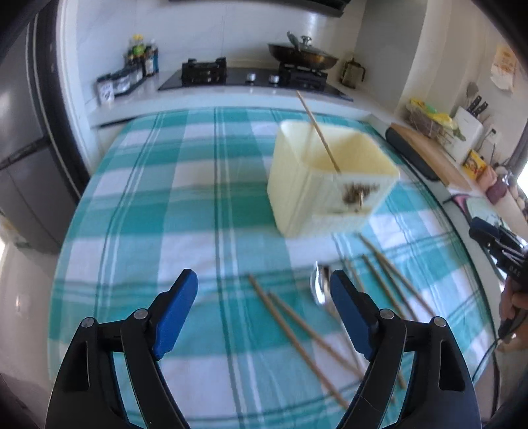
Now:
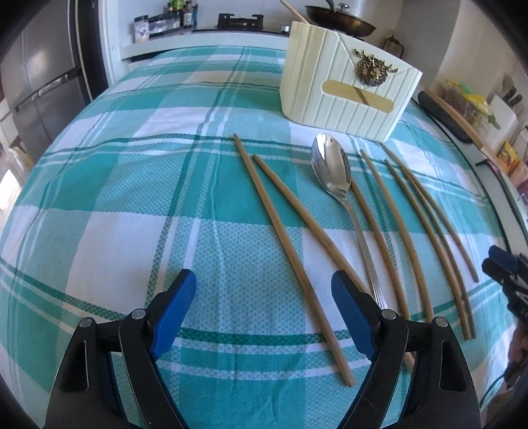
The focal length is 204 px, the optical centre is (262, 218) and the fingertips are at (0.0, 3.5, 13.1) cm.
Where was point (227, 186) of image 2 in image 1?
[260, 327]
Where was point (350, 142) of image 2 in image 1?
[335, 248]
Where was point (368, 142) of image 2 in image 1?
[349, 237]
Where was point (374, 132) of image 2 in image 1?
[353, 228]
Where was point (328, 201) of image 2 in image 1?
[325, 315]
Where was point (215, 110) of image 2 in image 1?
[220, 237]
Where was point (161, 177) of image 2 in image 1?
[207, 328]
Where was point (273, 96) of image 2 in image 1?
[264, 202]
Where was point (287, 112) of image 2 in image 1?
[282, 229]
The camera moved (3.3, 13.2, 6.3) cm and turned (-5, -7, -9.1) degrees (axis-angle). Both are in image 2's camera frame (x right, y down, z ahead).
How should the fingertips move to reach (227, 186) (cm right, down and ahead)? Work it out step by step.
In image 1: (260, 327)
Lens distortion: too large to triangulate
Depth ≈ 16.1 cm
Right of the camera = (x − centre x) × depth / focal length = (227 − 262) × 16.1 / 204 = -2.8 cm
Down from the camera = (y − centre y) × depth / focal length = (186 − 218) × 16.1 / 204 = -2.5 cm
Offset = (right, down, depth) − fingertips = (-2.8, -2.5, 16.1) − (0.0, 3.5, 13.1) = (-2.8, -6.0, 3.0) cm
Would the fingertips close on that exact spot? no
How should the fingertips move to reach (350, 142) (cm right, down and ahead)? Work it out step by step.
In image 1: (335, 248)
Lens distortion: too large to triangulate
Depth ≈ 22.1 cm
Right of the camera ≈ 10.8 cm
Down from the camera ≈ -9.3 cm
Offset = (right, down, depth) − fingertips = (10.8, -9.3, 22.1) − (0.0, 3.5, 13.1) = (10.8, -12.8, 9.0) cm
Would the fingertips close on that exact spot? no
